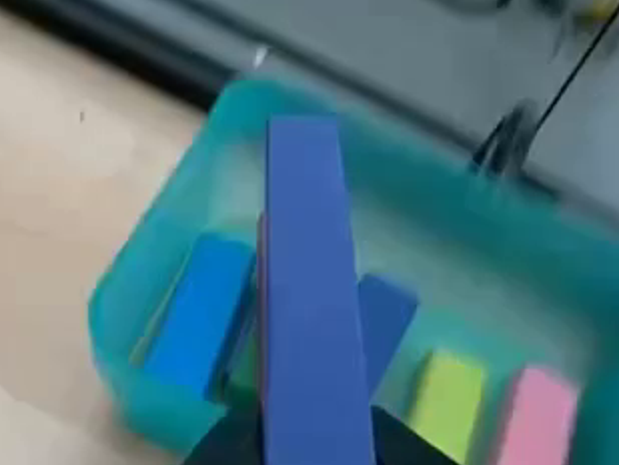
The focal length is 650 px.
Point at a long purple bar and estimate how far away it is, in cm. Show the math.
Location: (305, 313)
Endpoints: (264, 331), (360, 328)
Span in pixels = √((360 − 264)² + (331 − 328)²) = 96 px
Real span ≈ 1.4 cm
Distance = focal length × real span / span in pixels = 650 × 1.4 / 96 = 9.5 cm
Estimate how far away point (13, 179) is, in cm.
26.6
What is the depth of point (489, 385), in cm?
26.8
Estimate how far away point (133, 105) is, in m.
0.30
